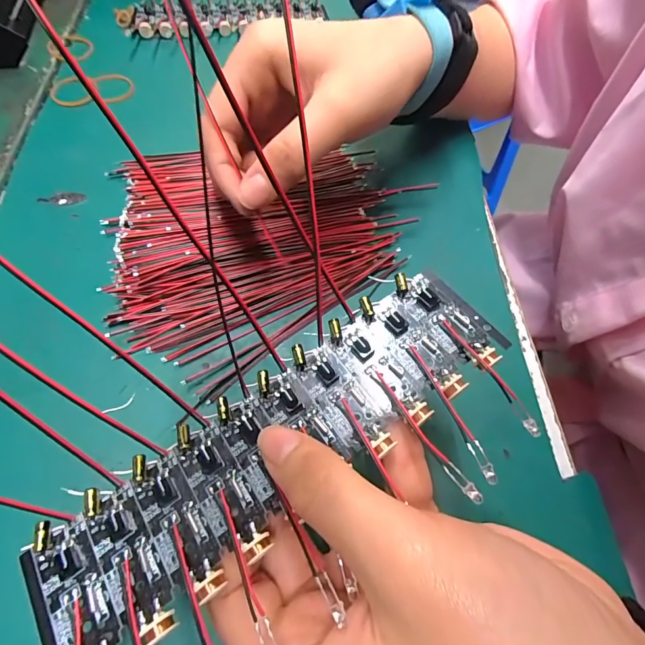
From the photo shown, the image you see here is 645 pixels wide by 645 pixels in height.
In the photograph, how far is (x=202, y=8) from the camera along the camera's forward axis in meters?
0.323

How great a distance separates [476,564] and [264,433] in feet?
0.218

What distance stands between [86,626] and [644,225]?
0.263 meters

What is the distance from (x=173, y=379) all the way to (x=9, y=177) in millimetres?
176

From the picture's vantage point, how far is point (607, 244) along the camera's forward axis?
0.205m

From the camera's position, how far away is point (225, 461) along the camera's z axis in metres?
0.129

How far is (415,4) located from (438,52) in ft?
0.078

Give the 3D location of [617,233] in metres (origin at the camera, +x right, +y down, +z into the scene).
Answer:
(0.147, -0.045, 0.199)

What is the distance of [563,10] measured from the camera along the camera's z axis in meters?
0.231

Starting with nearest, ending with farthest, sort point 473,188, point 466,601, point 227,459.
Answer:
point 466,601 < point 227,459 < point 473,188

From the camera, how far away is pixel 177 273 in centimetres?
20.4

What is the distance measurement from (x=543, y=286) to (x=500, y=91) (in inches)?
6.16

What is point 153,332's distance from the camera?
7.72 inches

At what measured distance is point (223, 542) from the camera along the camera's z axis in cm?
11.9

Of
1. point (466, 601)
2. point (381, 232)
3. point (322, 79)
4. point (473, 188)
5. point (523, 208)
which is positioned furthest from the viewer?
point (523, 208)

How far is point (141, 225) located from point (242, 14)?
0.244 meters

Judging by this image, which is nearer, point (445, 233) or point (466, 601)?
point (466, 601)

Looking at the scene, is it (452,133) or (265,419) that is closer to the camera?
(265,419)

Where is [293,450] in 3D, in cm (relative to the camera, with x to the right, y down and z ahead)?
(-0.9, 3.7, 11.7)

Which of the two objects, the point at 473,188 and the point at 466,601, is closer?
the point at 466,601

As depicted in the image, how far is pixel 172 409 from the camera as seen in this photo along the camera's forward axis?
0.597ft

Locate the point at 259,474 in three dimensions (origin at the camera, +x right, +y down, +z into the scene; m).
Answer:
(-0.020, 0.048, 0.127)

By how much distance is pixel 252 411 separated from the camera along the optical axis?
0.447 ft
